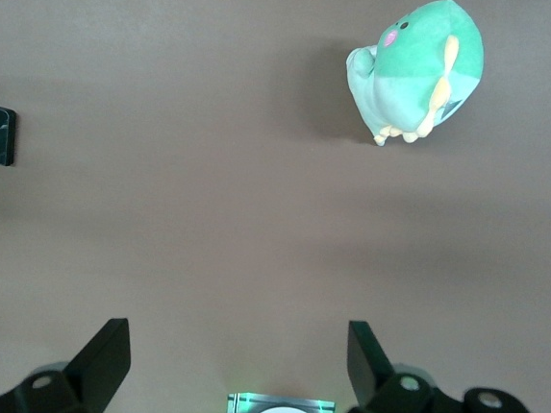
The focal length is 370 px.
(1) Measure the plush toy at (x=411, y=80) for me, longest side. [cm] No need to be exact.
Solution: 17cm
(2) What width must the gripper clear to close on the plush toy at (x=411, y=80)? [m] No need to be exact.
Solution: 0.11m
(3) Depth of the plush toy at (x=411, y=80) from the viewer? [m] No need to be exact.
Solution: 0.36m
